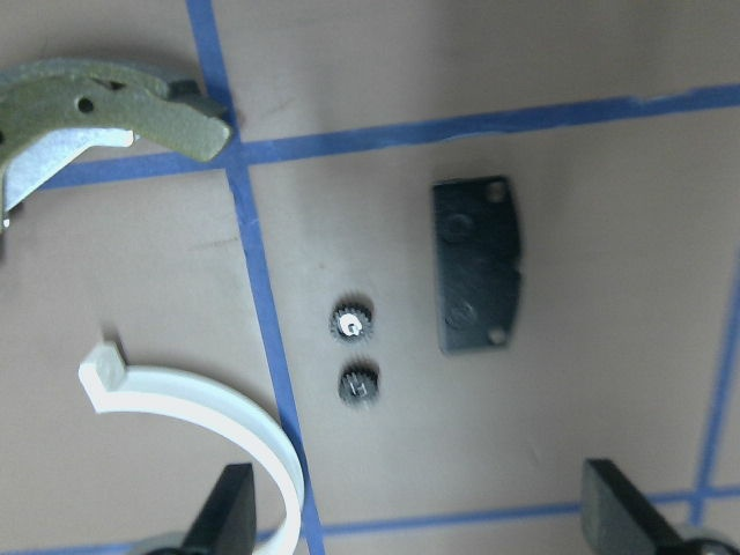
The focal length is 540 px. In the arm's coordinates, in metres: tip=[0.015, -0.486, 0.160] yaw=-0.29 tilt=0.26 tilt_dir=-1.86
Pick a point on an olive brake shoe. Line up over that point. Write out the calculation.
Olive brake shoe: at (140, 97)
Spot straight below the gripper: (398, 305)
Gap right in the picture ≈ -0.098 m
Gap up in the picture ≈ 0.105 m
Picture right, in the arm's axes = (cos(yaw), sin(yaw)) = (cos(-0.29), sin(-0.29)) = (0.958, -0.286)
Picture up, in the arm's axes = (-sin(yaw), cos(yaw)) = (0.286, 0.958)
Move = gap right × picture right + gap up × picture up = -0.098 × (0.958, -0.286) + 0.105 × (0.286, 0.958) = (-0.064, 0.129) m
Target = tip + move = (0.015, -0.486) + (-0.064, 0.129) = (-0.049, -0.357) m
Distance to move = √((-0.064)² + 0.129²) = 0.144 m
Lined up before moving (within 0.02 m)? 0.144 ≥ 0.02, so no
